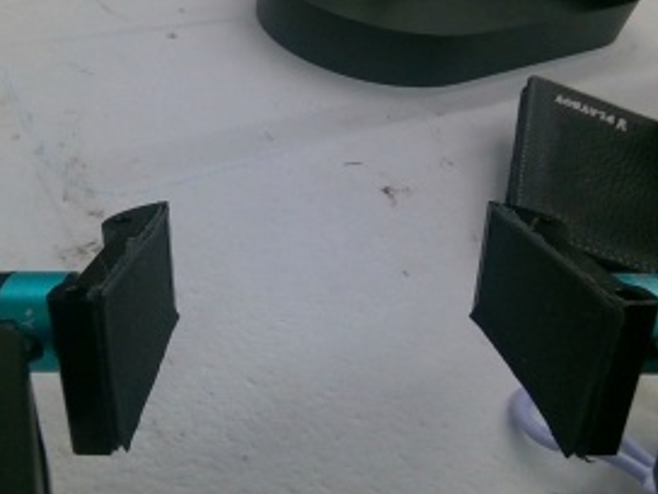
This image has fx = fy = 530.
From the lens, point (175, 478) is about 128 millimeters away.
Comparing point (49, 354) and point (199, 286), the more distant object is point (199, 286).
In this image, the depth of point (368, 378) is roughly 159 millimeters.
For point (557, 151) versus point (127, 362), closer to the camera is point (127, 362).
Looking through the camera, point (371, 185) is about 222 millimeters away.
